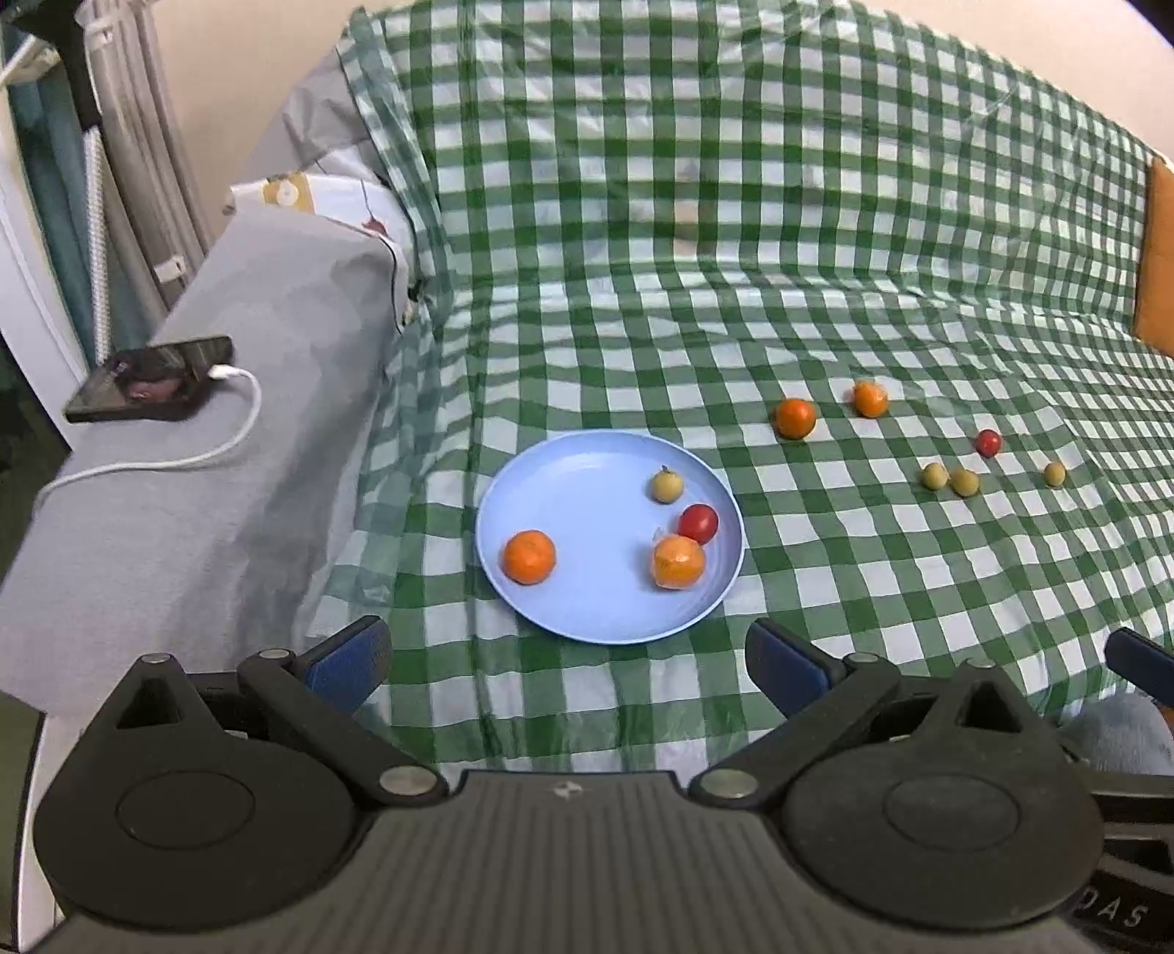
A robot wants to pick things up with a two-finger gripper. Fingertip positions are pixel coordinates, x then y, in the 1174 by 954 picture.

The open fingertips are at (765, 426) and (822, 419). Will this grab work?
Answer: Yes

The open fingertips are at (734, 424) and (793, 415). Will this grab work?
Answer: No

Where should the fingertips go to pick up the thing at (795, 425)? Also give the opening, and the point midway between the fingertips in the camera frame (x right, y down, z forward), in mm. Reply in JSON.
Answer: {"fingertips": [[762, 398], [825, 446]], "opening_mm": 79, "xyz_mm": [208, -63, 478]}

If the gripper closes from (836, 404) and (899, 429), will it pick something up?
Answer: No

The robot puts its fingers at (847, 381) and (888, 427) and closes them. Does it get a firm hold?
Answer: Yes

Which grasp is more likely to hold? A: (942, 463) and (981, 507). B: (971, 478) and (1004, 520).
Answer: A

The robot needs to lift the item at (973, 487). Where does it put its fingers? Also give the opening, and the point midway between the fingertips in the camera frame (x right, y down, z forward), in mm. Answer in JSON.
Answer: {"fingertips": [[946, 464], [980, 506]], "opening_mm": 56, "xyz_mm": [376, -5, 426]}

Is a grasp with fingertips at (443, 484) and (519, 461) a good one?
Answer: No

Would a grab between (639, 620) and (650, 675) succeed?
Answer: Yes

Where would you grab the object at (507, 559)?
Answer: [[473, 572], [558, 542]]

